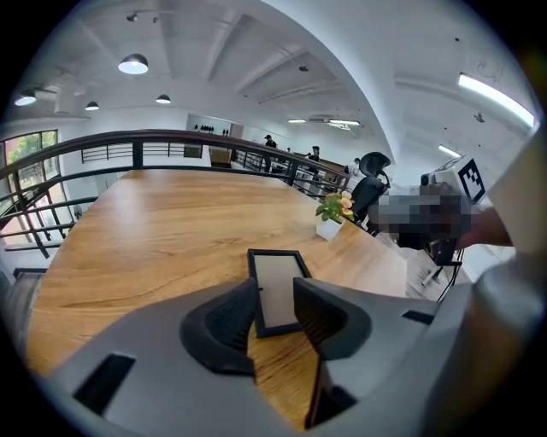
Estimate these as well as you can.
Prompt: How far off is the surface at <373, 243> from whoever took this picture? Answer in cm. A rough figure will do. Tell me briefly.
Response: Somewhere near 45 cm.

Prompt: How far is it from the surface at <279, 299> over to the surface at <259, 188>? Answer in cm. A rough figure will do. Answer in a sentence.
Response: It's about 57 cm.

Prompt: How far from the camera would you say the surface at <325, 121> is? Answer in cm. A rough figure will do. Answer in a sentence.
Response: It's about 417 cm away.

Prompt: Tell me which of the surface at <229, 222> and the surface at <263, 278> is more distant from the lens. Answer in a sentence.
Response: The farther one is the surface at <229, 222>.

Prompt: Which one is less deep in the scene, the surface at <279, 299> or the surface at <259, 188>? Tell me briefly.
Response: the surface at <279, 299>

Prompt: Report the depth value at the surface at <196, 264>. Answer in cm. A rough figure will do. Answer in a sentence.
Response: The depth is 19 cm.

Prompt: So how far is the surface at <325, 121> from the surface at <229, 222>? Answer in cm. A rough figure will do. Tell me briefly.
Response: Best guess: 579 cm.

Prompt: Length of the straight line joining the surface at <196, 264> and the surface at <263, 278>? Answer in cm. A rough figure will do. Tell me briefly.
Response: About 12 cm.

